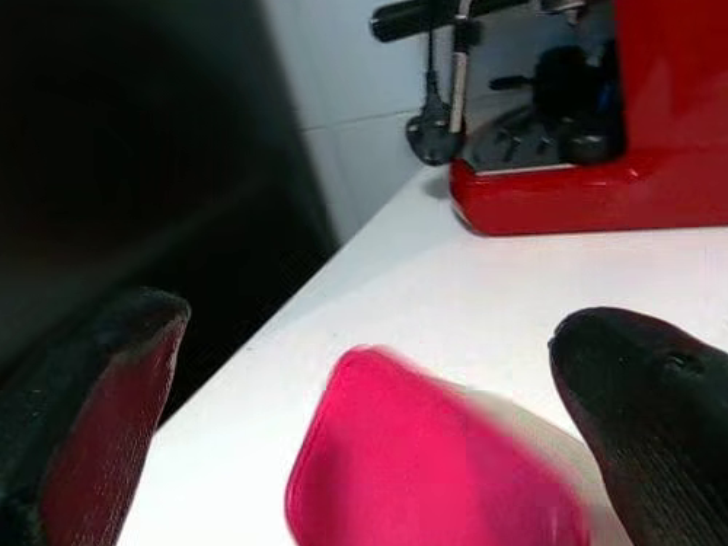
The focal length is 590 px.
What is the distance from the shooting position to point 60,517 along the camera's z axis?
59 mm

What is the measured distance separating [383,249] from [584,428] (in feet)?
1.221

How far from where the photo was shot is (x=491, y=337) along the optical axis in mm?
325

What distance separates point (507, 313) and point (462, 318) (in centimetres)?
2.6

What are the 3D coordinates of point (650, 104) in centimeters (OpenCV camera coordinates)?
(16.4, -9.7, 34.8)

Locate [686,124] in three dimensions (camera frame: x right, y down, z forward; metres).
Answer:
(0.183, -0.085, 0.345)

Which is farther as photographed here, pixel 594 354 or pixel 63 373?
pixel 594 354

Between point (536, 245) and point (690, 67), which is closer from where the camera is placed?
point (690, 67)

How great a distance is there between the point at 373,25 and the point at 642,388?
0.460 metres

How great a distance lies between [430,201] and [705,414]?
465 mm

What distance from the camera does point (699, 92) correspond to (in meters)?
0.334

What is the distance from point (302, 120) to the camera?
75.8 cm

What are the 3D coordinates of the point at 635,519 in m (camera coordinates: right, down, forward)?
(0.036, 0.033, 0.082)

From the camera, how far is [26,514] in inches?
2.12

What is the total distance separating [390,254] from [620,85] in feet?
0.628

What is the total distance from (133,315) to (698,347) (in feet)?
0.251

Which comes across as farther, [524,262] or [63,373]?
[524,262]

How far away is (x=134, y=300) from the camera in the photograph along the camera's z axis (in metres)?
0.089

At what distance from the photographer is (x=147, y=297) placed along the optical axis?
91mm

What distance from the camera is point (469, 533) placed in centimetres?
12.7

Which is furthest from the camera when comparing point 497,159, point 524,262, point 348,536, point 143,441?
point 497,159

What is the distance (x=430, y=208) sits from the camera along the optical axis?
0.513 metres

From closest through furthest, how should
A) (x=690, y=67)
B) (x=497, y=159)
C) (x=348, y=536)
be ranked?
(x=348, y=536) < (x=690, y=67) < (x=497, y=159)
